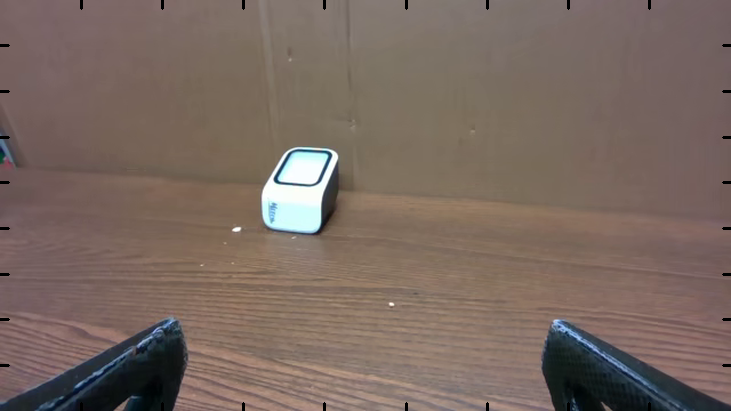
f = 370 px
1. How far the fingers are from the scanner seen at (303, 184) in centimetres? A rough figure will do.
44 cm
